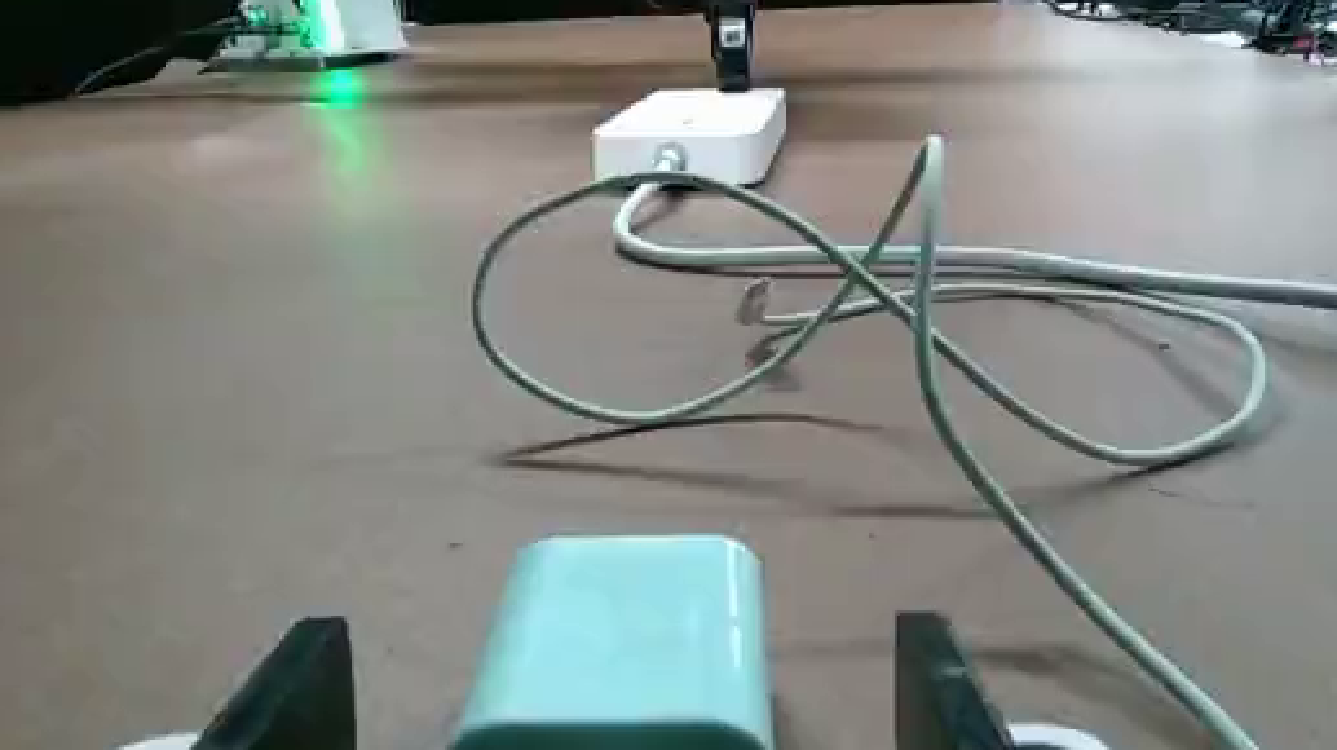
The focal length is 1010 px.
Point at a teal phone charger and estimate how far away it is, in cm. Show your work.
Location: (616, 694)
Edge pixels: (461, 715), (774, 715)
Size in pixels = 774 − 461 = 313 px
True size ≈ 4.1 cm
Distance = focal length × true size ÷ size in pixels = 1010 × 4.1 ÷ 313 = 13.2 cm
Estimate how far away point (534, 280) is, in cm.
38.0
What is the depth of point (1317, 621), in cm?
17.5
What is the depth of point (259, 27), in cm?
117.5
